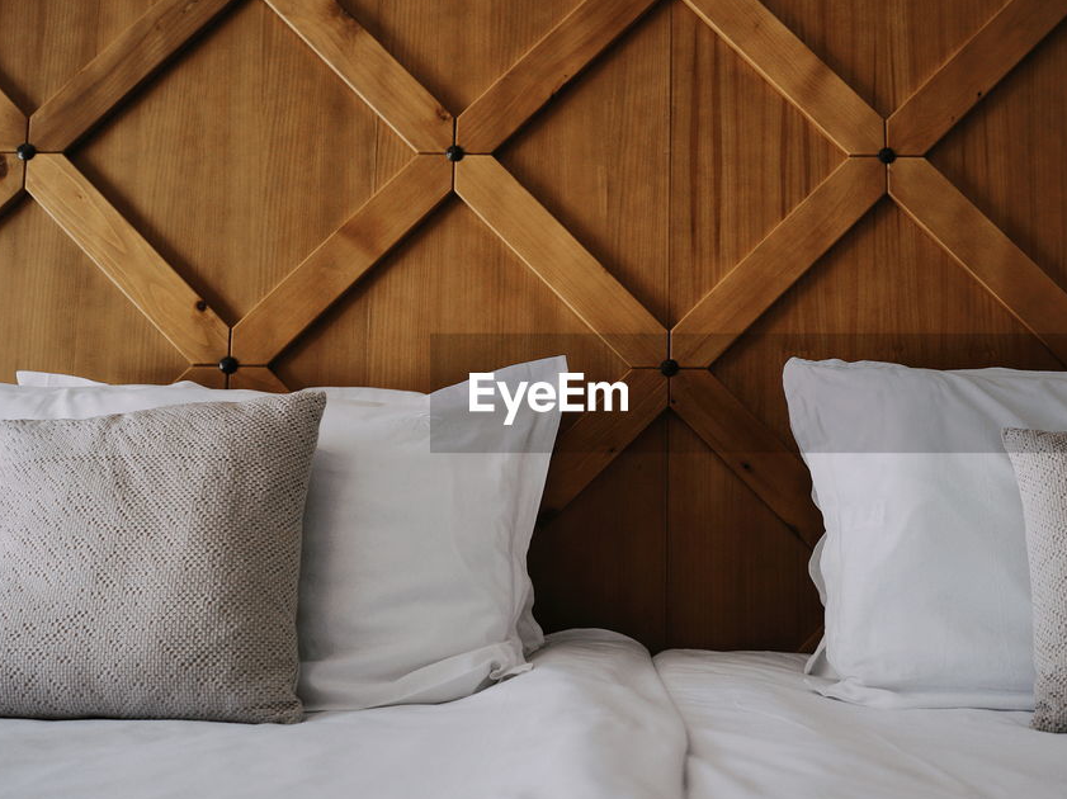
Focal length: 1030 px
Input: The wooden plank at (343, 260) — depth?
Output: About 1376 mm
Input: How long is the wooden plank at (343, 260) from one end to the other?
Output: About 383 mm
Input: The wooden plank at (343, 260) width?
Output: About 69 mm
